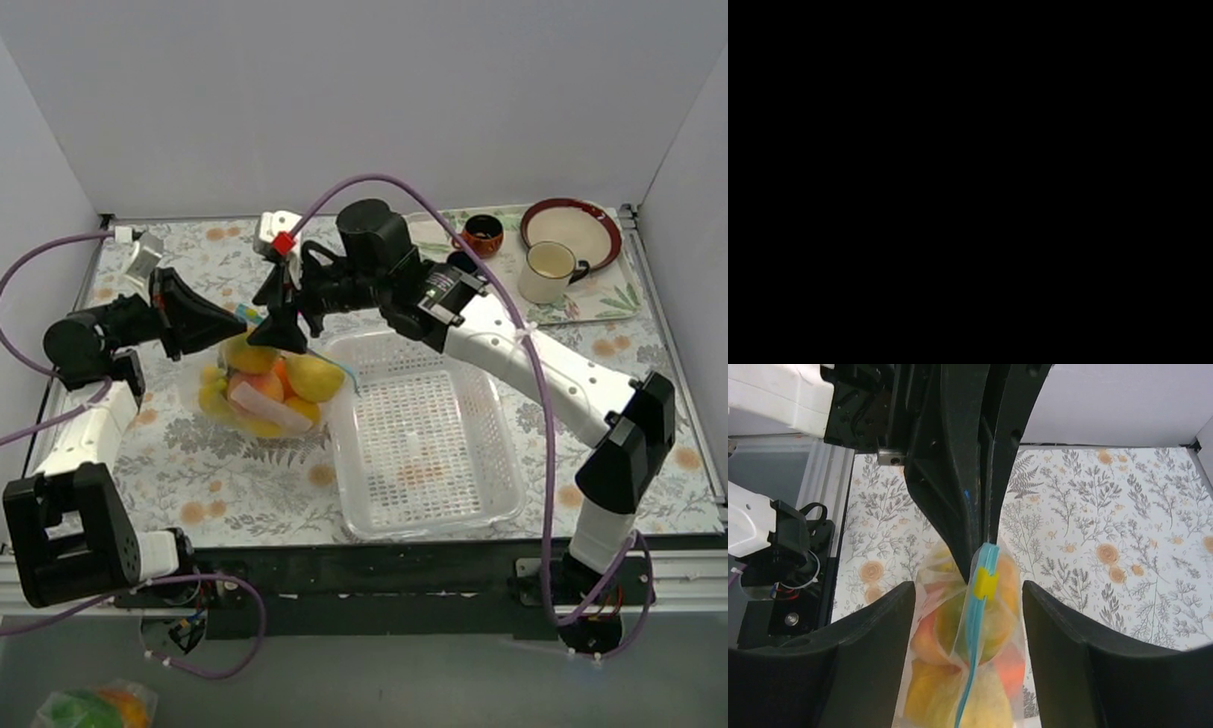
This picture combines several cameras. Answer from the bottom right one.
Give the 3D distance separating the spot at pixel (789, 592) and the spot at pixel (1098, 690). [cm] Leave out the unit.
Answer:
50.8
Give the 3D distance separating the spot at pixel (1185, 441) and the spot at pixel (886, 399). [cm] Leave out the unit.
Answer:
72.7
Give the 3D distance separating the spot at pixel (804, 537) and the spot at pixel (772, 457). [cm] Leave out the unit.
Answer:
31.4
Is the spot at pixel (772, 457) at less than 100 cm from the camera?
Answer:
yep
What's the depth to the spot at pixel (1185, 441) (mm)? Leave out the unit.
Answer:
670
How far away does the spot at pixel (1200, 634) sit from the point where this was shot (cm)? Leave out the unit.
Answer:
46.1
